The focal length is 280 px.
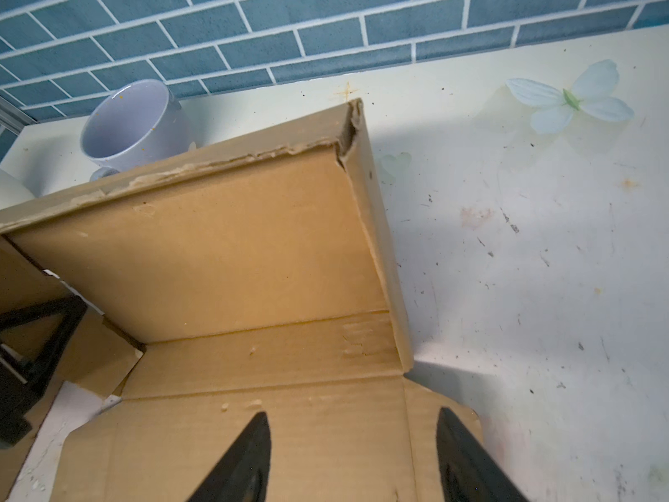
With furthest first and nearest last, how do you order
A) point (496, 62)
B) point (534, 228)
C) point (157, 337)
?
1. point (496, 62)
2. point (157, 337)
3. point (534, 228)

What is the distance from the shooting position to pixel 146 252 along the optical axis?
0.691 feet

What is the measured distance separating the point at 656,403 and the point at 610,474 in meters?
0.06

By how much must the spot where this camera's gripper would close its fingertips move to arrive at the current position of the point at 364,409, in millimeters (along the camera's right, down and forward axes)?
(19, 58, 116)

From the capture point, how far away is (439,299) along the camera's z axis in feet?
0.80

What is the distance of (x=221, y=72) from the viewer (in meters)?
0.47

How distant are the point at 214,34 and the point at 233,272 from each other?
37.7 cm

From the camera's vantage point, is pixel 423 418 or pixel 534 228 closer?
pixel 423 418

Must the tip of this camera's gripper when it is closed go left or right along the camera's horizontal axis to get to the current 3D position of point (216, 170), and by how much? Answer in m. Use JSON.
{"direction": "left", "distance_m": 0.066}

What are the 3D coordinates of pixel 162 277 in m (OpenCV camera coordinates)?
(-0.133, 0.020, 0.228)

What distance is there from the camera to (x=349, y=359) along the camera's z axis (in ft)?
0.74

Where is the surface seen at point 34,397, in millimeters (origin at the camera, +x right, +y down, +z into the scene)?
(-210, 96, 207)

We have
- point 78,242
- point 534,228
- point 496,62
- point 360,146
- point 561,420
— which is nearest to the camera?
point 360,146

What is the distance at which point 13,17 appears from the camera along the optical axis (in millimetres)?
453

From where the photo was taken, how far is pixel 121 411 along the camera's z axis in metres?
0.27

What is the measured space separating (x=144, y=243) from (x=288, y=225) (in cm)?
10.5

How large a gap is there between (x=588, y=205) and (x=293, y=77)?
420mm

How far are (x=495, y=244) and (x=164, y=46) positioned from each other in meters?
0.53

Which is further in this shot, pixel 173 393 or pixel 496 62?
pixel 496 62

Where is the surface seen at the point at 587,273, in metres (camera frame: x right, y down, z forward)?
(0.207, 0.017, 0.220)

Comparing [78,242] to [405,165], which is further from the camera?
[405,165]

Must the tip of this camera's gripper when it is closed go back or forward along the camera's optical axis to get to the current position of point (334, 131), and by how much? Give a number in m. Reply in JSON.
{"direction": "forward", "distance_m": 0.040}

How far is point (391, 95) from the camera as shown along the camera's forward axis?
361 millimetres

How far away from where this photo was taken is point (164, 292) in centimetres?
24.0

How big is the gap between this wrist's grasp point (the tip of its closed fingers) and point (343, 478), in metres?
0.14

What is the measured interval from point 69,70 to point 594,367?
800 mm

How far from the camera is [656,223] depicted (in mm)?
221
